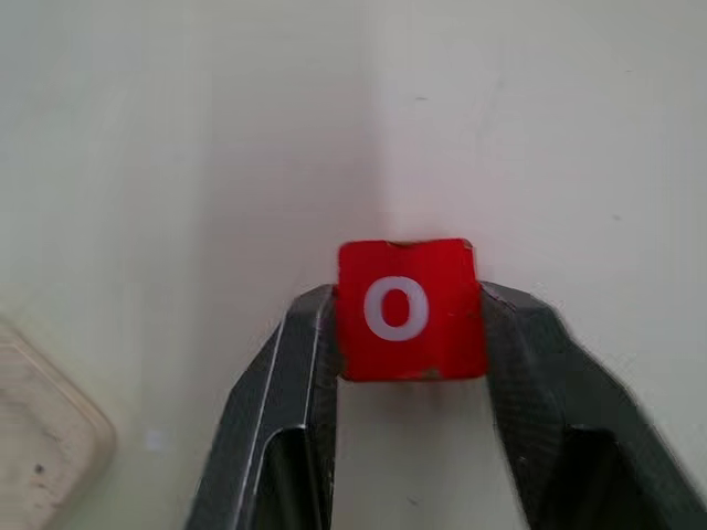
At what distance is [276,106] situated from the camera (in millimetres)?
128

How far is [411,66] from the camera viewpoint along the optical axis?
0.410 ft

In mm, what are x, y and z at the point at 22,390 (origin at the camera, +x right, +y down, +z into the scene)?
(-87, 34, 115)

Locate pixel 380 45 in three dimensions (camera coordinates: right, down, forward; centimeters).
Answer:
(1.0, -6.4, 12.7)

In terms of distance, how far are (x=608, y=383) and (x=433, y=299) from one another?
0.037 metres

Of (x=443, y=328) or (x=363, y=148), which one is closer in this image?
(x=443, y=328)

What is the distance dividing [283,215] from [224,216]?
17 mm

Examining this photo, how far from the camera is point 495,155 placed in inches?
4.61

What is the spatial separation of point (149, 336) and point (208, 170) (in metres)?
0.049

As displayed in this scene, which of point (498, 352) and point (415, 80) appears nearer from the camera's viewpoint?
point (498, 352)

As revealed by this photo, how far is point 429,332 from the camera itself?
91 mm

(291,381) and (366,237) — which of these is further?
(366,237)

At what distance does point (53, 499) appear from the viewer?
0.108 metres

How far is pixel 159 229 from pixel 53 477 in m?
0.069

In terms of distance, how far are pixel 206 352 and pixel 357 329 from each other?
0.046 m

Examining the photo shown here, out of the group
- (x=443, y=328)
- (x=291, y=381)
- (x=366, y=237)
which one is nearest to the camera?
(x=291, y=381)

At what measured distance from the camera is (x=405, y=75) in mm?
125

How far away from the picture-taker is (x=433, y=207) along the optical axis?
117mm

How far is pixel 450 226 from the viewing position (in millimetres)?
115

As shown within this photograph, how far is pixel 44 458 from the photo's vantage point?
4.35 inches

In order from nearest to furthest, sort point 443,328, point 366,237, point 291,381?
point 291,381 → point 443,328 → point 366,237

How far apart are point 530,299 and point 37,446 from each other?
12.5 cm

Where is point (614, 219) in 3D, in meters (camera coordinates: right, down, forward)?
(0.067, -0.011, 0.109)
